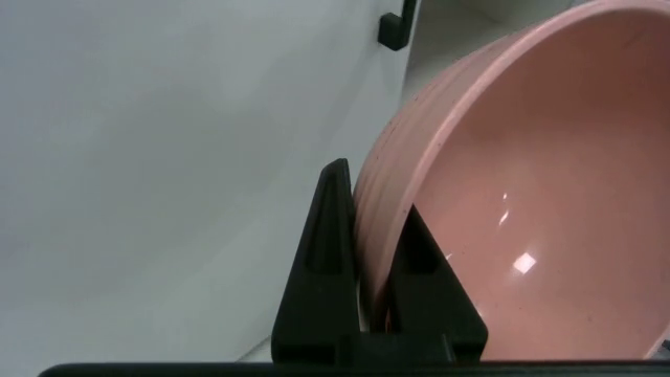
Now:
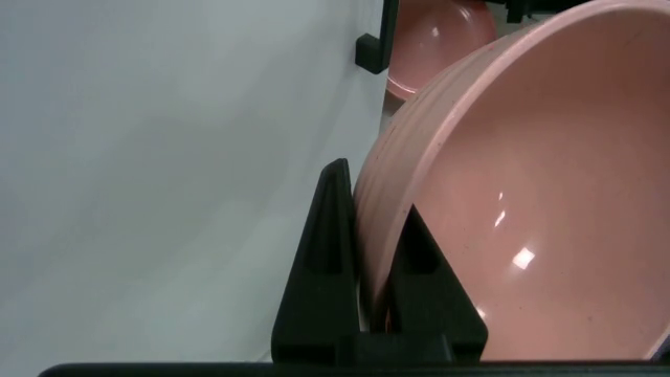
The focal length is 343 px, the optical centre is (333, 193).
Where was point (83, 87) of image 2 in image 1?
[131, 31]
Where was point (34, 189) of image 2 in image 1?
[80, 116]
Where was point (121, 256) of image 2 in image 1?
[144, 199]
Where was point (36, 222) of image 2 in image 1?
[78, 148]
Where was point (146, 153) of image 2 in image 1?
[175, 102]
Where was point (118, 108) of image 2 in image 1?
[157, 55]
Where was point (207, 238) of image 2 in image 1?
[221, 200]
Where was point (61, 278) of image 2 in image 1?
[90, 208]
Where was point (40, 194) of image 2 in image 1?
[84, 122]
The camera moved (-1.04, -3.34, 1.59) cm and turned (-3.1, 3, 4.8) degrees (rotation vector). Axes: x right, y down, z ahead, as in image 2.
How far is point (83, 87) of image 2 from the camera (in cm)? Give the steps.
Match in image 1: (131, 31)
Lens distortion: small
Corrected for the turn = (131, 31) rotated by (3.1, -3, -4.8) degrees = (85, 21)
Disparity in y = 21 − 87 = -66 px
Pixels from centre = 21 − 193 = -172 px
Depth = (focal length × move down − pixels from centre × move ahead) ÷ disparity = (343 × (-3.34) − (-172) × 1.59) ÷ (-66) = (-1145.62 − (-273.48)) ÷ (-66) = -872.14 ÷ (-66) = 13.2 cm
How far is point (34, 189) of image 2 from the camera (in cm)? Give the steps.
Match in image 1: (80, 116)
Lens distortion: small
Corrected for the turn = (80, 116) rotated by (3.1, -3, -4.8) degrees = (41, 116)
Disparity in y = 116 − 189 = -73 px
Pixels from centre = 116 − 193 = -77 px
Depth = (focal length × move down − pixels from centre × move ahead) ÷ disparity = (343 × (-3.34) − (-77) × 1.59) ÷ (-73) = (-1145.62 − (-122.43)) ÷ (-73) = -1023.19 ÷ (-73) = 14.0 cm
